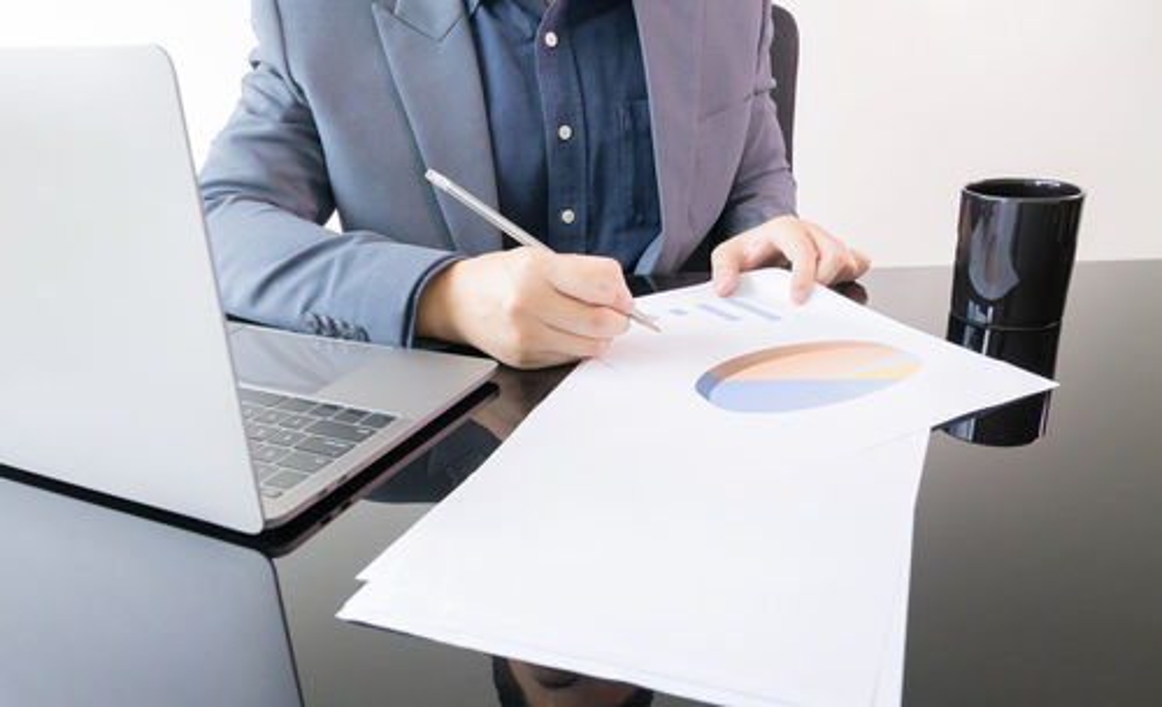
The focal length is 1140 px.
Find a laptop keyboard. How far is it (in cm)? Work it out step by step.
Location: (300, 436)
Opposite edges: (249, 443), (391, 419)
Size in the image = √((391 - 249)² + (443 - 419)²) = 144 px
True size ≈ 7.7 cm
Distance from the camera = focal length × true size / size in the image = 1140 × 7.7 / 144 = 61.0 cm
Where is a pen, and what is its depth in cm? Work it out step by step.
Location: (505, 226)
Opposite edges: (424, 173), (661, 331)
Size in the image = √((661 - 424)² + (331 - 173)²) = 285 px
True size ≈ 18.3 cm
Distance from the camera = focal length × true size / size in the image = 1140 × 18.3 / 285 = 73.2 cm
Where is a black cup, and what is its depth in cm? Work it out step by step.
Location: (1016, 252)
Opposite edges: (995, 326), (1035, 180)
Size in the image = √((1035 - 995)² + (326 - 180)²) = 151 px
True size ≈ 9.8 cm
Distance from the camera = focal length × true size / size in the image = 1140 × 9.8 / 151 = 74.0 cm
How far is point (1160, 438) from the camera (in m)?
0.60
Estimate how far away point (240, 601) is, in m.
0.51
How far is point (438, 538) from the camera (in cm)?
52.9
